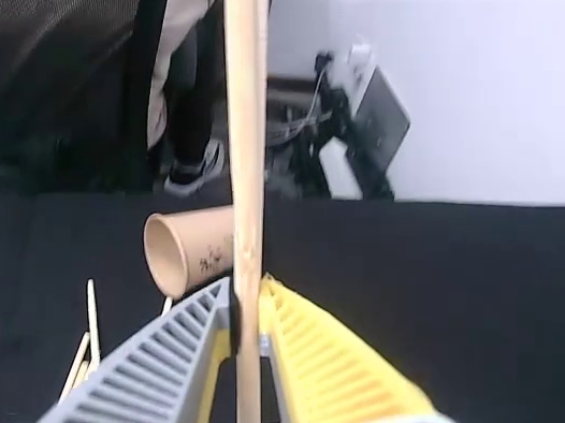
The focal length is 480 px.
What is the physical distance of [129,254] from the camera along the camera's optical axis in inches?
19.82

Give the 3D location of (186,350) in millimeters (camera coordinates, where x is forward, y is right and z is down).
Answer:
(101, -20, 29)

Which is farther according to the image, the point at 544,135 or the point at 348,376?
the point at 544,135

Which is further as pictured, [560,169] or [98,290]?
[560,169]

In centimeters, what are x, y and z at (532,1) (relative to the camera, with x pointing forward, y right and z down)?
(78.5, 40.2, -33.8)

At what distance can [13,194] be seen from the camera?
0.533m

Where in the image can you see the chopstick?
(245,145)

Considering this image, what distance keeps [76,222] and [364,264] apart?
31.5 centimetres

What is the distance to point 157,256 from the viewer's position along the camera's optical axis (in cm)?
45.5

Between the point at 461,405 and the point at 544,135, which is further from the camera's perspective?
the point at 544,135

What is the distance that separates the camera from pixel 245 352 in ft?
0.432

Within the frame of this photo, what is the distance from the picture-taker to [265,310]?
0.122m

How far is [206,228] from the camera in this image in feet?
1.389

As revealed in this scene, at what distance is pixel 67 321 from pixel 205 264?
145 millimetres

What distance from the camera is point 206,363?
10.5cm

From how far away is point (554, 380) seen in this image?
1.481 ft

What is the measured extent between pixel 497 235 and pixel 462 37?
519 mm

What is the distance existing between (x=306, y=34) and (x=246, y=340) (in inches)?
58.08
